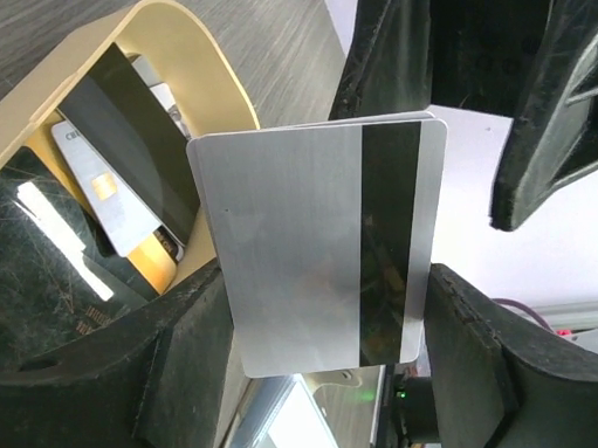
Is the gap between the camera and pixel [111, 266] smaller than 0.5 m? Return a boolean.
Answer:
True
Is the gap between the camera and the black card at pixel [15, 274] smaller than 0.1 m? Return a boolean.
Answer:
False
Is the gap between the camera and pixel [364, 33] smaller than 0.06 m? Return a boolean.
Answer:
False
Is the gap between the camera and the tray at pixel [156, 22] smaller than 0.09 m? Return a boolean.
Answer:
False
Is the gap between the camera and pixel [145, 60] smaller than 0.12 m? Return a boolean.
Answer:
False
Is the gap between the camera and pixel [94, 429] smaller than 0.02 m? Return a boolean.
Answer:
False
